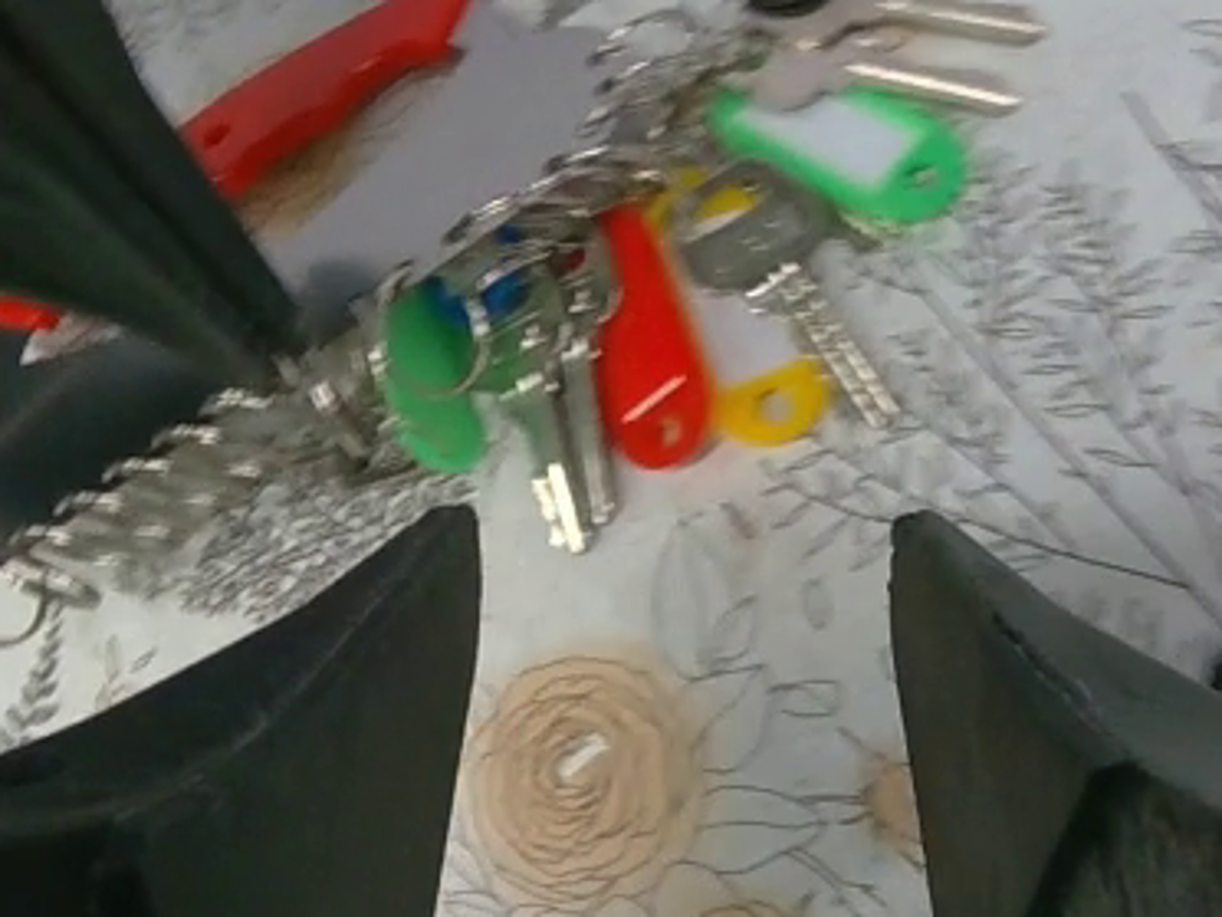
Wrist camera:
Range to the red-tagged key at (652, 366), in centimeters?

I'd estimate 21.2 centimeters.

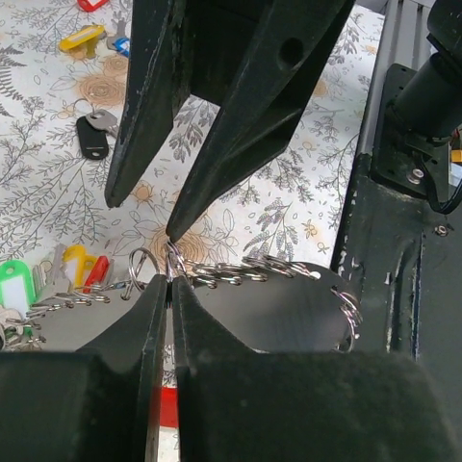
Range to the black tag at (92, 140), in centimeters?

I'd estimate 29.8 centimeters.

